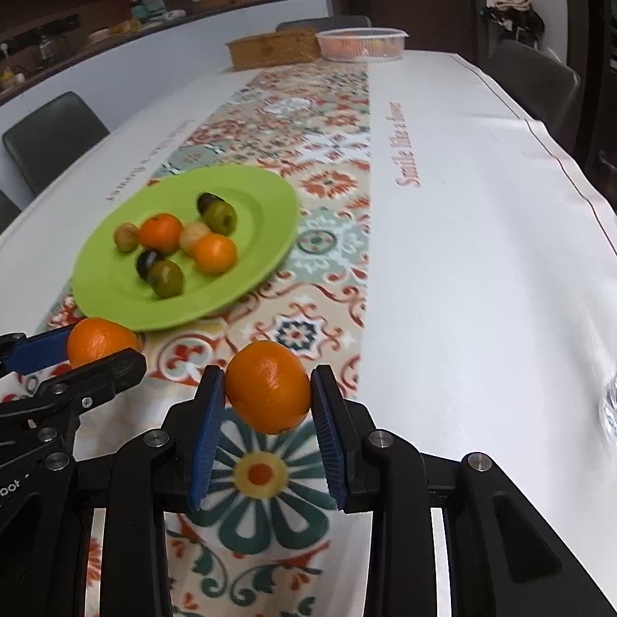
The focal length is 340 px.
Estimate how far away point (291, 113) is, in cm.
50.5
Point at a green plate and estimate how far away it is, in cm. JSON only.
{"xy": [108, 287], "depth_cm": 27.5}
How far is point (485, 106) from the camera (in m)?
0.437
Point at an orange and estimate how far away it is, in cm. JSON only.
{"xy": [266, 379], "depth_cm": 11.2}
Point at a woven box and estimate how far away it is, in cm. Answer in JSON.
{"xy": [294, 44], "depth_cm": 78.2}
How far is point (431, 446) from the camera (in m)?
0.150
